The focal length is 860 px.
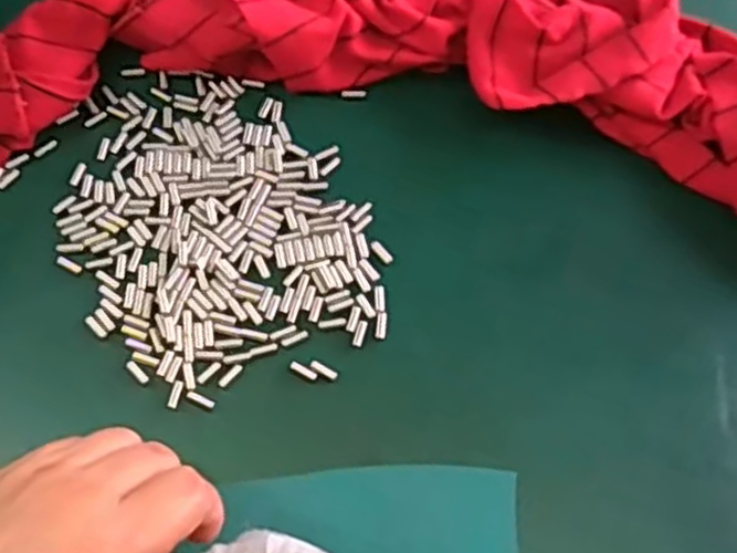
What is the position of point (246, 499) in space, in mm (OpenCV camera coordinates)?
(-55, 99, 385)

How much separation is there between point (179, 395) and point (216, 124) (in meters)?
0.148

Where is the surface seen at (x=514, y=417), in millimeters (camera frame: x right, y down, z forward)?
(66, 65, 413)

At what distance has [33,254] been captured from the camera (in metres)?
0.415

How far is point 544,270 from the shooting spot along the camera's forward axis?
43.9 cm

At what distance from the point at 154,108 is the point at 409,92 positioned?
0.461ft

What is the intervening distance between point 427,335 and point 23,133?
0.229m

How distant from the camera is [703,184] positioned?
1.499 feet

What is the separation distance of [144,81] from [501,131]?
197 millimetres

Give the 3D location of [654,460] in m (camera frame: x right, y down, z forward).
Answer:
(0.128, 0.083, 0.411)

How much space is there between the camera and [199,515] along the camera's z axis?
0.331 metres

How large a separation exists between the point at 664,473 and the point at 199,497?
0.213 metres

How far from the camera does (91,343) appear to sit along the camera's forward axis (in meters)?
0.402

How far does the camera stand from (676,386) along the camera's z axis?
425 millimetres

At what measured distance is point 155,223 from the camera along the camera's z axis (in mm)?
429

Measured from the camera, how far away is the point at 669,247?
1.478ft

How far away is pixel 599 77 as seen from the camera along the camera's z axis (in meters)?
0.445

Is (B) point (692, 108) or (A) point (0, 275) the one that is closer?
(A) point (0, 275)

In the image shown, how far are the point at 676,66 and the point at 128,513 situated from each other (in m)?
0.347

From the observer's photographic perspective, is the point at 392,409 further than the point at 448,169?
No
